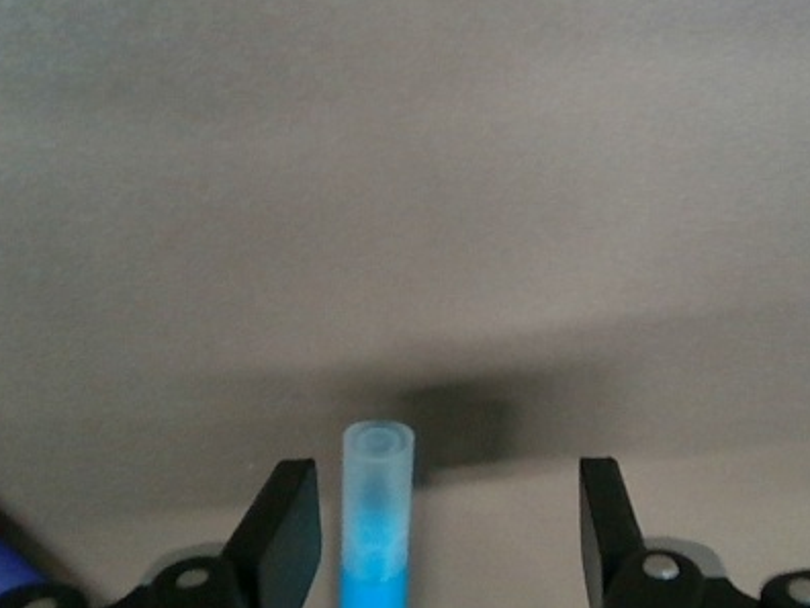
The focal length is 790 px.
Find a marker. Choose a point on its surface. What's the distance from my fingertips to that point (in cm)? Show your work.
Where the fingertips would meet: pixel (447, 496), depth ≈ 16.4 cm
Marker: pixel (377, 574), depth ≈ 17.6 cm
Ahead = object depth - fingertip depth = 17.6 - 16.4 = 1.2 cm
Right of the fingertips ≈ -1.6 cm
Down from the fingertips ≈ 2.2 cm
Total distance = √(ahead² + right² + down²) = √(1.2² + (-1.6)² + 2.2²) = 3.0 cm
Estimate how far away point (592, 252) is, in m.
0.172
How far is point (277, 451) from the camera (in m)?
0.185
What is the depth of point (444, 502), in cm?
19.3
